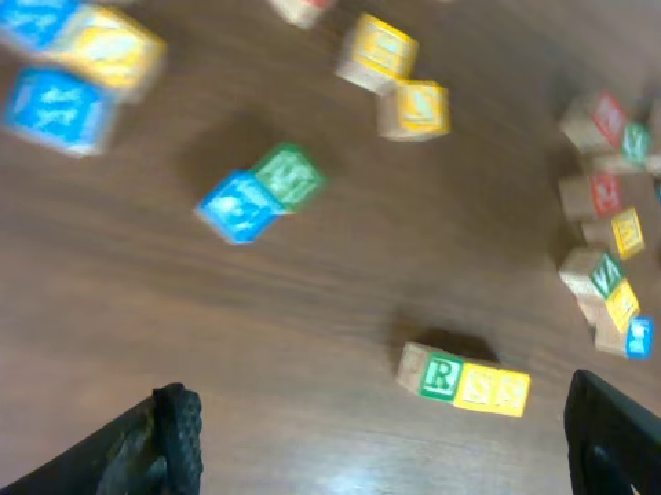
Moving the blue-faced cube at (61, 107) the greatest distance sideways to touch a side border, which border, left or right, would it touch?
right
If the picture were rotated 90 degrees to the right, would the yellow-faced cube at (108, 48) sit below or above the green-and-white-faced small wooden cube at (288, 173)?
above
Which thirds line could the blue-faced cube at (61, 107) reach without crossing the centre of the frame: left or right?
left
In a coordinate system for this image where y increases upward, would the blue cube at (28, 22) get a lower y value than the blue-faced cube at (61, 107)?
no
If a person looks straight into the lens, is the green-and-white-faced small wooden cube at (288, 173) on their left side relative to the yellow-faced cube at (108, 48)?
yes
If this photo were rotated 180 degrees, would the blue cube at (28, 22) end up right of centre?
yes
